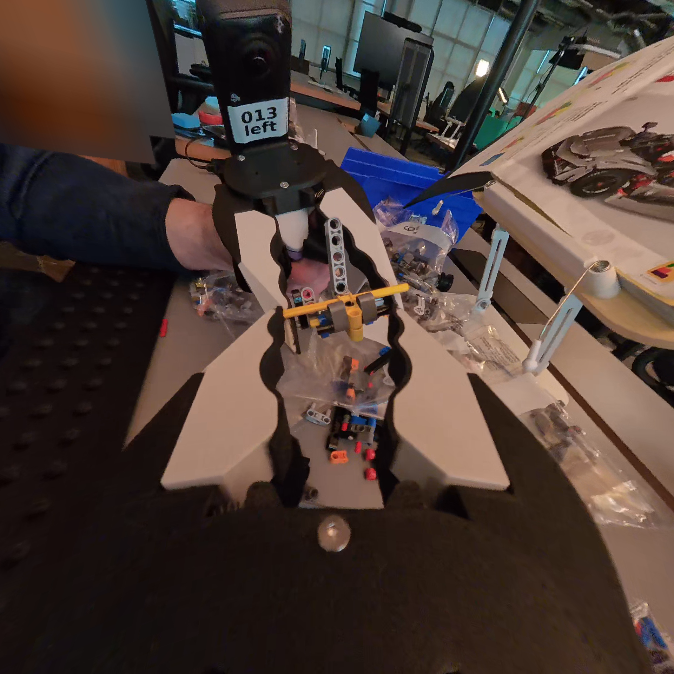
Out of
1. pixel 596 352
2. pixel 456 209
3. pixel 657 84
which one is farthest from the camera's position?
pixel 456 209

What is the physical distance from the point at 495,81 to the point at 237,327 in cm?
111.5

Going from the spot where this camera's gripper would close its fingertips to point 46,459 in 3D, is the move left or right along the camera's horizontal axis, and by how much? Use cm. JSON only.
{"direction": "left", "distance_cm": 18.5}

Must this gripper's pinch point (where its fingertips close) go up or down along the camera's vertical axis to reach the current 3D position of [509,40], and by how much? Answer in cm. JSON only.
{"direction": "up", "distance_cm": 83.6}

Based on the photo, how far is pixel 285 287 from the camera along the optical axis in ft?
0.558

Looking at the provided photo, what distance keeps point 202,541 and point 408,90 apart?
1.964 meters

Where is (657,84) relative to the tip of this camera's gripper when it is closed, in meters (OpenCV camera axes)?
(0.320, -0.238, 0.130)

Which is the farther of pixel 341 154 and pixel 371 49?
pixel 371 49

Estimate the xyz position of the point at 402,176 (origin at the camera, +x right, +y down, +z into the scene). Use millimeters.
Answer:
(170, -416, 734)

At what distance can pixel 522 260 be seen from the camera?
6.856 ft

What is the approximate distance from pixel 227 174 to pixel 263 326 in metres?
0.143

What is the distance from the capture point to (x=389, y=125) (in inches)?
64.20

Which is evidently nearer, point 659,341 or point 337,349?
point 659,341

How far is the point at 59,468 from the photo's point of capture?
17.9 cm

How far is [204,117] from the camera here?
30.64 inches

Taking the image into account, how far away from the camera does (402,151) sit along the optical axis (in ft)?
11.603

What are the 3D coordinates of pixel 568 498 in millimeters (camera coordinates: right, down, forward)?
(48, 33, 59)

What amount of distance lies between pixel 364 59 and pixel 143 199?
6072mm

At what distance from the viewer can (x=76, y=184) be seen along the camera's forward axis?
266mm

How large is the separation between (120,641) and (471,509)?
2.34 inches

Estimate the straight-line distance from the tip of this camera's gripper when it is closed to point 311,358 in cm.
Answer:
16.7

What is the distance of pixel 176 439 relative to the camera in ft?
0.227

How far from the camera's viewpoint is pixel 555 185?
286 mm

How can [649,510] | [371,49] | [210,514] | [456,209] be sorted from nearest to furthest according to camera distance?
[210,514], [649,510], [456,209], [371,49]

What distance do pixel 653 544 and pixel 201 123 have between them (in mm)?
1141

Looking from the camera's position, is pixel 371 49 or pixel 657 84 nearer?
pixel 657 84

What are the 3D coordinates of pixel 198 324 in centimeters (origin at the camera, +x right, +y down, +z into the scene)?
(-15.5, -1.4, 31.6)
